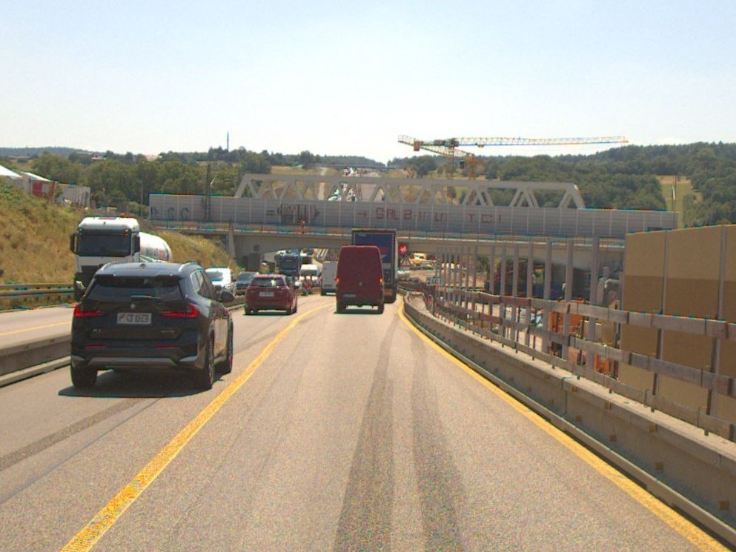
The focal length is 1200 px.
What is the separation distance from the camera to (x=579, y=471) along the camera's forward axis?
31.7 feet

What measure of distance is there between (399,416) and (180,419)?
2.41 metres

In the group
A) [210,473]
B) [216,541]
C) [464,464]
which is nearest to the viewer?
[216,541]

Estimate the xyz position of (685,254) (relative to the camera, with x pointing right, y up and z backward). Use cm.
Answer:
(833, 53, -3137)

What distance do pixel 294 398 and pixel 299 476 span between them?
593 cm

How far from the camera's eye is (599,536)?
7262 millimetres

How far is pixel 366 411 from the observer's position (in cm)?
1372

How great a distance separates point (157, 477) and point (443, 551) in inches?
121

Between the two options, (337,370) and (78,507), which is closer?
(78,507)

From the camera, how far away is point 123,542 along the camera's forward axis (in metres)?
6.84

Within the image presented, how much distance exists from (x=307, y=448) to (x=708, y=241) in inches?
822

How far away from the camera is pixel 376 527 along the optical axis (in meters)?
7.43

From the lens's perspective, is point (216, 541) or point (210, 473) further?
point (210, 473)

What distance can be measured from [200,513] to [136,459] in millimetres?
2403

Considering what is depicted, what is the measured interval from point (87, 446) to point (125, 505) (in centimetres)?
284

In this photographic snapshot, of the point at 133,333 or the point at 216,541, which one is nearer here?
the point at 216,541

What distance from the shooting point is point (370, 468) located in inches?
382

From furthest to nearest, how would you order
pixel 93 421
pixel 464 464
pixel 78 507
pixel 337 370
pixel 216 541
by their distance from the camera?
pixel 337 370, pixel 93 421, pixel 464 464, pixel 78 507, pixel 216 541

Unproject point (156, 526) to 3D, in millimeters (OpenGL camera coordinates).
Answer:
(-1300, -1464, -7347)

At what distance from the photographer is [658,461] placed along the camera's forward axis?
8.93 metres

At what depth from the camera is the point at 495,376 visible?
1761cm

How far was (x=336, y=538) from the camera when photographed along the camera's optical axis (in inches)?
278

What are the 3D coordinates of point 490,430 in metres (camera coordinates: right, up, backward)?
(1.24, -1.49, -12.16)
